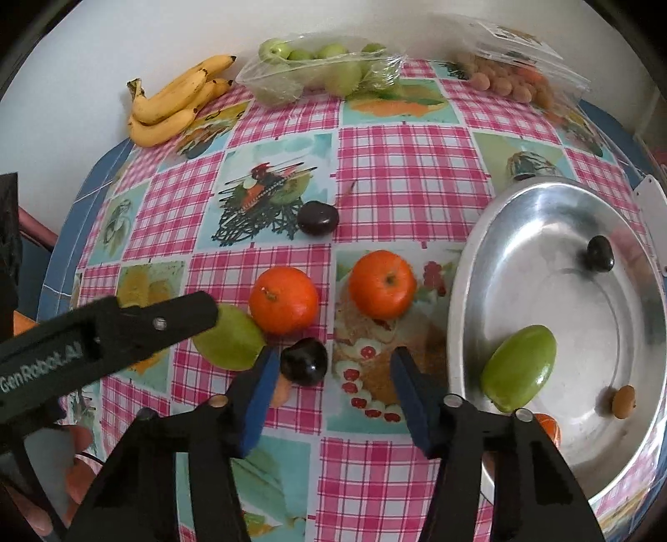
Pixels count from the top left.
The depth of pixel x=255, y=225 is 7.7 inches.
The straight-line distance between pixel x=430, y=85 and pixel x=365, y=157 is 6.6 inches.
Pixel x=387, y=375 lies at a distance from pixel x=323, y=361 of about 1.5 inches.
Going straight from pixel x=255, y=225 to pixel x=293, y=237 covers 1.5 inches.
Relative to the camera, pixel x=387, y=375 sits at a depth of 5.6 inches.
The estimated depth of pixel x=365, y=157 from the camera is 7.6 inches.
